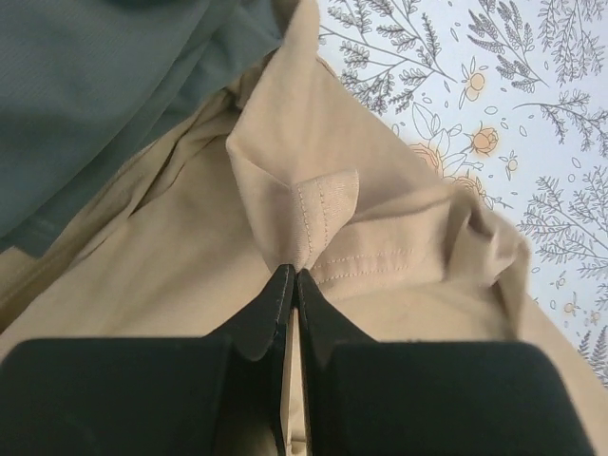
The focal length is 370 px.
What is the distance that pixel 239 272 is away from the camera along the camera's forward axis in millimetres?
216

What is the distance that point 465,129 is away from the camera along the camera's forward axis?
243 mm

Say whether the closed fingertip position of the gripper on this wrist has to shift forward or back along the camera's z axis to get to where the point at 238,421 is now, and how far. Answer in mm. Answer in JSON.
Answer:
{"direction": "back", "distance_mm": 107}

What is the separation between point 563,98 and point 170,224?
0.903 feet

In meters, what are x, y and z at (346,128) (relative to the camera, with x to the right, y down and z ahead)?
(0.028, -0.058, 0.212)

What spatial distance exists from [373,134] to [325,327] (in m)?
0.158

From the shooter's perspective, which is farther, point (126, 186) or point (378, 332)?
point (378, 332)

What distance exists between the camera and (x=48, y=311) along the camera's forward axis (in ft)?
0.579

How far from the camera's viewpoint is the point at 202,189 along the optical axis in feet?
0.664

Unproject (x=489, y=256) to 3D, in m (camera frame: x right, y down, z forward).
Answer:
(0.121, 0.015, 0.232)

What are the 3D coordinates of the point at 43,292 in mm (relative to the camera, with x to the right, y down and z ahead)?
(-120, 29, 175)

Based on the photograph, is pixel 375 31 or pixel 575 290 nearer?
pixel 375 31

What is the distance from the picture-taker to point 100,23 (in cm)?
13.2

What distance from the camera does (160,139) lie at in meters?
0.181

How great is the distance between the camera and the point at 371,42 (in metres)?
0.217

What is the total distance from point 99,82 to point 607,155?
337mm

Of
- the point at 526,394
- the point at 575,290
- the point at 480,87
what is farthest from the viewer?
the point at 575,290

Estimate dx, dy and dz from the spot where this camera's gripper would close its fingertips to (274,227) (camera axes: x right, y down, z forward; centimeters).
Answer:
(-0.8, -2.0, 1.3)

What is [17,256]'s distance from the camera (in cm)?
18.0

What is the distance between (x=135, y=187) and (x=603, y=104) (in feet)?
1.050

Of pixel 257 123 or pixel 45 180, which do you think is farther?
pixel 257 123

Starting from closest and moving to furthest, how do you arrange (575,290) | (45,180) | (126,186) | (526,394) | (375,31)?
(526,394), (45,180), (126,186), (375,31), (575,290)

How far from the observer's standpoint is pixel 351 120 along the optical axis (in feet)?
0.697

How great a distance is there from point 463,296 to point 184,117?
22.1 centimetres

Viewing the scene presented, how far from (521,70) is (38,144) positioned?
277 millimetres

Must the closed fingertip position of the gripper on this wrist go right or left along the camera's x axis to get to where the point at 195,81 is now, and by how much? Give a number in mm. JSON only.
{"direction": "left", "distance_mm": 40}

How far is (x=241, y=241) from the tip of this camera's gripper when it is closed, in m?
0.072
